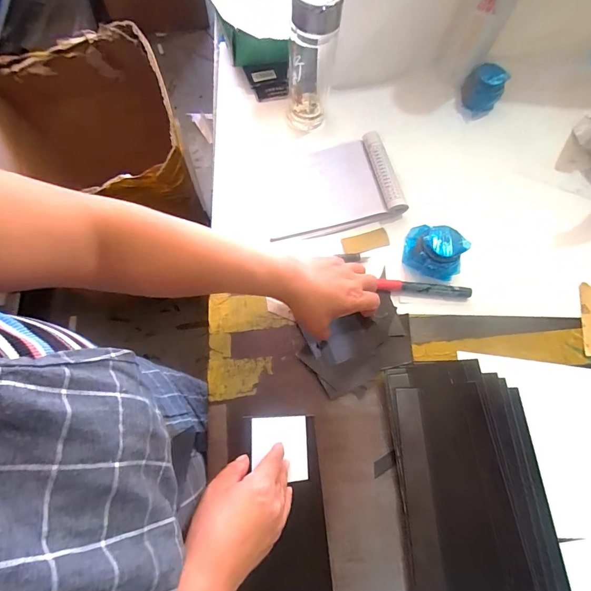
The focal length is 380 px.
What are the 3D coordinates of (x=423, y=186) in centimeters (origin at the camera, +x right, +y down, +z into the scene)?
(20.6, -17.5, 59.7)

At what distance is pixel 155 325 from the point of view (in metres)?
1.323

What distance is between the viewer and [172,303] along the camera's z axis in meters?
1.315

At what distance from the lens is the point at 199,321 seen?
4.412 ft

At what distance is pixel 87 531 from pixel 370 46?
0.732 m

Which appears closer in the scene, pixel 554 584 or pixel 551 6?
pixel 554 584

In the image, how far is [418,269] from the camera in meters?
0.526

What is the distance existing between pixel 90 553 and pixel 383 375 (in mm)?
366

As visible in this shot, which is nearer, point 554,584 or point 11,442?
point 11,442

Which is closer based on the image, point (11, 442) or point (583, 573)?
point (11, 442)

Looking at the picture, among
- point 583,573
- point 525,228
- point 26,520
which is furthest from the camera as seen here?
point 525,228

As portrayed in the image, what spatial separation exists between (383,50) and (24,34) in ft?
3.482

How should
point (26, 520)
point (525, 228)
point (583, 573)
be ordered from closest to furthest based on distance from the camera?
point (26, 520) < point (583, 573) < point (525, 228)

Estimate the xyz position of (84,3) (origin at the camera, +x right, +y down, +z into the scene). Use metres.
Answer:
(-0.565, -0.783, 1.036)

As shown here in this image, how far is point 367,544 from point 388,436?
0.120 meters

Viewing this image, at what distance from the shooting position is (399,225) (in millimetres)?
570

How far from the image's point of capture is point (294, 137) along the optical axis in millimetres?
632

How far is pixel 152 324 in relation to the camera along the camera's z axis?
1.320 m

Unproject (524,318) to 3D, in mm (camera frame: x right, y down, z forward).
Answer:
(326, 34, 523)

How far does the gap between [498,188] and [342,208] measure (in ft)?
0.862

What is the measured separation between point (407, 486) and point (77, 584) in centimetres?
36.4

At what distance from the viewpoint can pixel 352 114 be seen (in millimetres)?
638

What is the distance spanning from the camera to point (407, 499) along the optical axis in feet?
1.430
